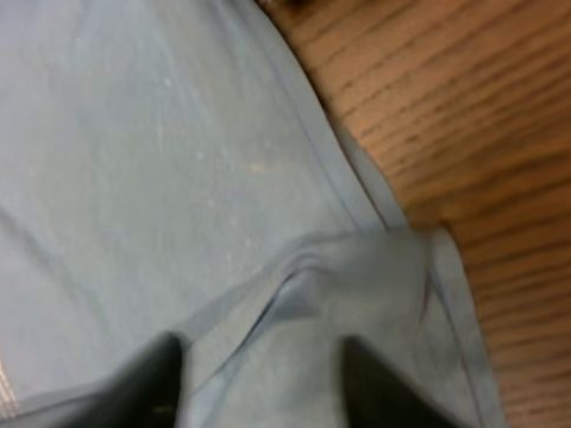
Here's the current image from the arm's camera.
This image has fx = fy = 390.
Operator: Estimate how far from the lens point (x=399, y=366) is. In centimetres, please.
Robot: About 15.5cm
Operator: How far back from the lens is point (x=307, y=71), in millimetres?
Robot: About 151mm
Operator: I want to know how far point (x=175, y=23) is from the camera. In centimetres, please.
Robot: About 16.4cm
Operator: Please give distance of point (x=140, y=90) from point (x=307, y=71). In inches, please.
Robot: About 3.1in
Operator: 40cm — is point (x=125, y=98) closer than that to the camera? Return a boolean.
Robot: True
